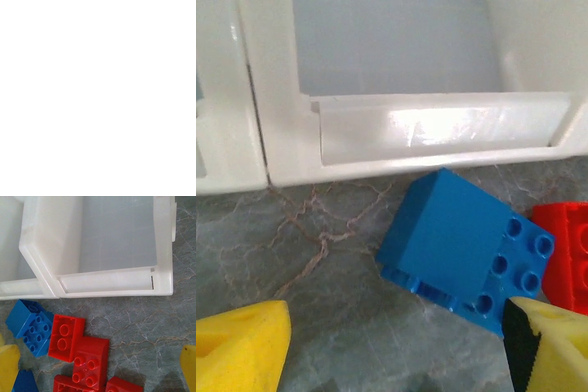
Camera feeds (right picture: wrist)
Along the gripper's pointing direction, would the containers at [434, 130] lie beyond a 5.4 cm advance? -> no
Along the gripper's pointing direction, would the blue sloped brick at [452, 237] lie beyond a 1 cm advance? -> yes
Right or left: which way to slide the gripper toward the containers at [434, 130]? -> right
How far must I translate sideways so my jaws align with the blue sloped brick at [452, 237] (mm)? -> right by 20 mm
